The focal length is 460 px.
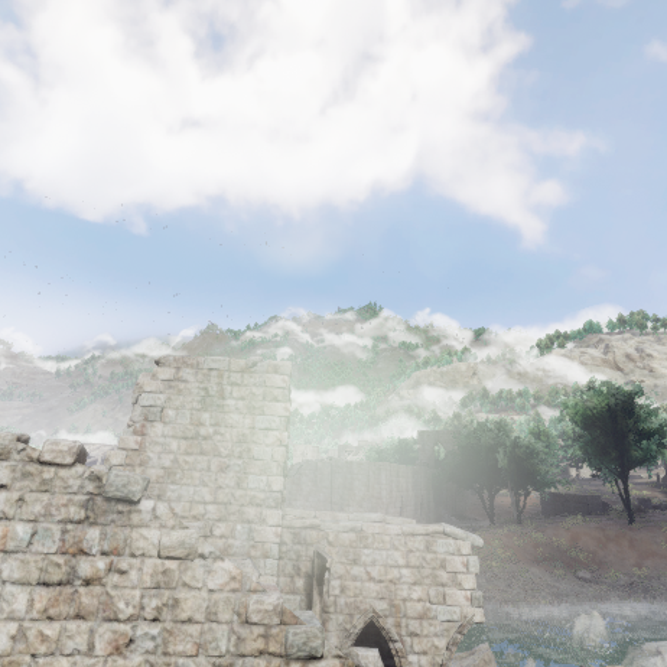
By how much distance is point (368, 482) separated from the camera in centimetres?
4068

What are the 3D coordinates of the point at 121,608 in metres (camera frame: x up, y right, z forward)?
(-4.68, -3.66, 8.22)

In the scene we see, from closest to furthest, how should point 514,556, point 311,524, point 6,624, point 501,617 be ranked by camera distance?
1. point 6,624
2. point 311,524
3. point 501,617
4. point 514,556

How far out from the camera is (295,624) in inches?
350

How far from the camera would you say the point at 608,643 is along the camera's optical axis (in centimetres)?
2980

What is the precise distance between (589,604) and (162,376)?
1378 inches

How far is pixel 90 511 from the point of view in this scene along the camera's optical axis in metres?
8.45

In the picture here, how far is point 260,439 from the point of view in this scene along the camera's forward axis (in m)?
14.0

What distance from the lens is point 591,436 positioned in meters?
44.9

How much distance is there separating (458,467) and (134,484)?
50.5 meters

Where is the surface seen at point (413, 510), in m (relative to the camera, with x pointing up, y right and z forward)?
(-17.05, 7.56, 47.63)

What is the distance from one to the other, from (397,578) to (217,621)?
24.1 ft

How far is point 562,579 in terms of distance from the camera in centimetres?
3827

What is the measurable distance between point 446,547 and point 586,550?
3376 centimetres

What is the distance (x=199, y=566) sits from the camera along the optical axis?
28.6 feet

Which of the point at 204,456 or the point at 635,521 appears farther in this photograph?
the point at 635,521

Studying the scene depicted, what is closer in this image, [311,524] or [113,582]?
[113,582]

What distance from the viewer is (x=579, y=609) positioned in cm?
3396

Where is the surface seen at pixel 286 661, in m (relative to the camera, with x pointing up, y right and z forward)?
(-5.72, -0.87, 8.71)

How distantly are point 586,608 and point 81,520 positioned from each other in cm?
3667

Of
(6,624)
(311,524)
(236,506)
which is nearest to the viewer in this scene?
(6,624)

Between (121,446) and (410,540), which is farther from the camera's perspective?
(410,540)

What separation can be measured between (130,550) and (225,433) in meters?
5.56
